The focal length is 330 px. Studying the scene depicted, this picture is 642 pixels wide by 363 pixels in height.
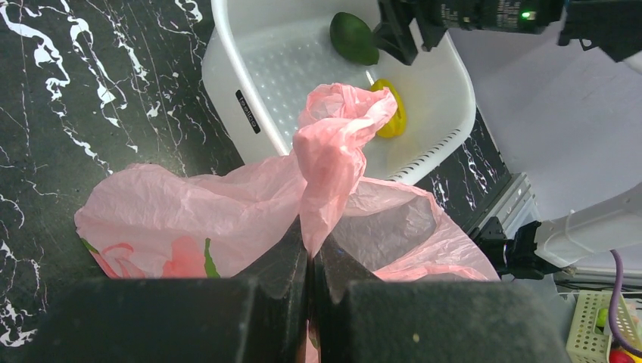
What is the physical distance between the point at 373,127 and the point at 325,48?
455 mm

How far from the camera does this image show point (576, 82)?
647 mm

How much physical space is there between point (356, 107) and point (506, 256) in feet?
1.983

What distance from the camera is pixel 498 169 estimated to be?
2.517ft

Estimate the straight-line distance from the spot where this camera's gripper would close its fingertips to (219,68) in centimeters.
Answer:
23.9

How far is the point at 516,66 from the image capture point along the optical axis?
2.328 feet

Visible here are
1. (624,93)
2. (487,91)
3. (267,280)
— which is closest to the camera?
(267,280)

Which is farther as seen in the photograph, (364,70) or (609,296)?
(609,296)

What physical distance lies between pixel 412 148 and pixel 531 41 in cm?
40.6

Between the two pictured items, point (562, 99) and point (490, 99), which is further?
point (490, 99)

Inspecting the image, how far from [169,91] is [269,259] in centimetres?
35.6

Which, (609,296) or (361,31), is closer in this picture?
(361,31)

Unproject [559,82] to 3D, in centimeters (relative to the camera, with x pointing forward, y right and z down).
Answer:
(66.5, 50.4, -21.2)

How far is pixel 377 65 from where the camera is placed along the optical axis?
21.95 inches

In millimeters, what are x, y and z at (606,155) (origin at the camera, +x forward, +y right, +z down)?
(675, 608, -61)

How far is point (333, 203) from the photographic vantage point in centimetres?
10.5

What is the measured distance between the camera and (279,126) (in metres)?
0.455

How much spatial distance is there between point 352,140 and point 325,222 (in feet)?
0.090

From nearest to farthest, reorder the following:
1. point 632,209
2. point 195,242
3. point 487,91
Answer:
point 195,242 → point 632,209 → point 487,91

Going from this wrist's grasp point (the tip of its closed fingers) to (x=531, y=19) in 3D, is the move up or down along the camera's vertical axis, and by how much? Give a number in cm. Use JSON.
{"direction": "up", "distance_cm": 15.9}

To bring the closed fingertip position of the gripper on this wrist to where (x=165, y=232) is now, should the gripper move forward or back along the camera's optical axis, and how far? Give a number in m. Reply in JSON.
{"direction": "forward", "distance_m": 0.058}

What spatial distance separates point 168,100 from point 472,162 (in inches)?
24.06

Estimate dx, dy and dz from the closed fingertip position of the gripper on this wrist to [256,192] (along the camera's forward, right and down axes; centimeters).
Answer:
(3.6, -3.1, -1.3)

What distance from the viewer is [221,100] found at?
1.199 feet

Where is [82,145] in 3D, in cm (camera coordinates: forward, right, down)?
(32.8, -23.6, -4.0)

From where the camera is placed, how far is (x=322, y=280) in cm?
8.2

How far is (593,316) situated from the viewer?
811 millimetres
